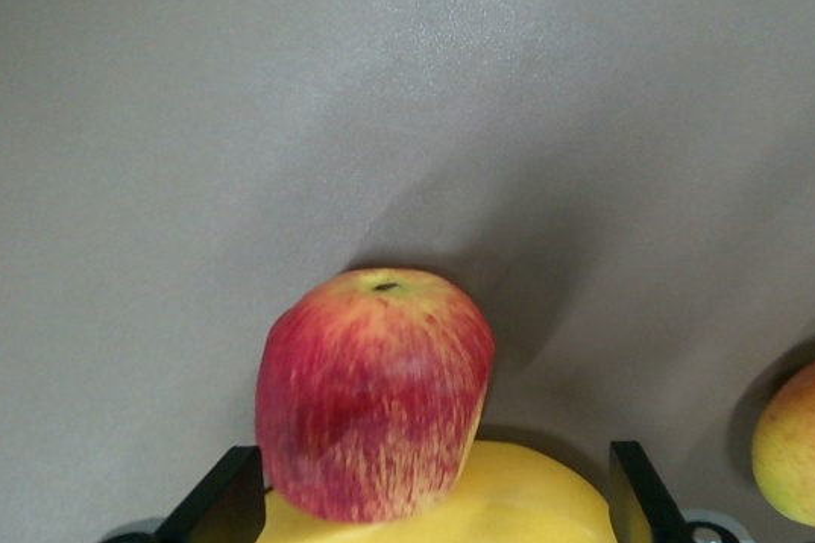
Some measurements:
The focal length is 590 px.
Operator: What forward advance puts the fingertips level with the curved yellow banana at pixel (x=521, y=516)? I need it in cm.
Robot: 2.6 cm
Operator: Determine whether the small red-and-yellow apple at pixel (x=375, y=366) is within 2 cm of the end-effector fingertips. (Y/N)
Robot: N
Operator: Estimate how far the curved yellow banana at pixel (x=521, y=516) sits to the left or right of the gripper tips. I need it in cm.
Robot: right by 2.5 cm
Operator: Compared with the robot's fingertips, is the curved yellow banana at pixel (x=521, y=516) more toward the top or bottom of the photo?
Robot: bottom
